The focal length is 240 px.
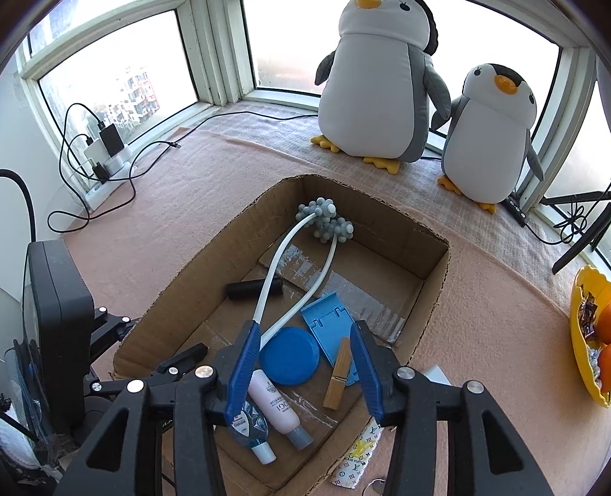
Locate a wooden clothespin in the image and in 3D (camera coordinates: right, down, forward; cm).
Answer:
(339, 376), at (2.5, 9.6, 16.2)

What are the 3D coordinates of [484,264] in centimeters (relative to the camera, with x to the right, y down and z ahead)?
(21.4, 1.6, 23.1)

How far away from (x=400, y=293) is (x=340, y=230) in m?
0.08

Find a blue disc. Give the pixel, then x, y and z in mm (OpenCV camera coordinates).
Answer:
(290, 360), at (-12, 87, 173)

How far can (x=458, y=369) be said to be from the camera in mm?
170

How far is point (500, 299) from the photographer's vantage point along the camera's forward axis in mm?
204

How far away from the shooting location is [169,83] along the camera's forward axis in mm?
424

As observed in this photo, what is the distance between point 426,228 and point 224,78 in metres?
0.60

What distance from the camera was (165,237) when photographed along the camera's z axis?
27.9 cm

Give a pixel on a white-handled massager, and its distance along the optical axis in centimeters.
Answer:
(272,274), 18.4 centimeters

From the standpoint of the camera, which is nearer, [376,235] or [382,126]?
[376,235]

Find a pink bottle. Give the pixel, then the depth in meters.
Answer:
[278,411], 0.142 meters

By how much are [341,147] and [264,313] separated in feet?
0.89

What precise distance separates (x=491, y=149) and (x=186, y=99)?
2.187 ft

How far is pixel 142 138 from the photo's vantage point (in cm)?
43.5

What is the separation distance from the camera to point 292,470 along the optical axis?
12.8cm

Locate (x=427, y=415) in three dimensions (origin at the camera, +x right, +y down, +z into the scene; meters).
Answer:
(0.036, 0.048, 0.051)

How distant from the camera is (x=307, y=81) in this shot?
1.479 ft

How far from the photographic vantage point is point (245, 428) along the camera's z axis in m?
0.14

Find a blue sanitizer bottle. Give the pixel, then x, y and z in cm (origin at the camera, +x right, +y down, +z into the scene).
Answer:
[249,430], at (-4.1, 13.2, 13.5)

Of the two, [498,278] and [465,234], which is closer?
[498,278]

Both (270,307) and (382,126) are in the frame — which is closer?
(270,307)

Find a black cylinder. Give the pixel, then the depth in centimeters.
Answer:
[245, 290], 21.1 centimeters
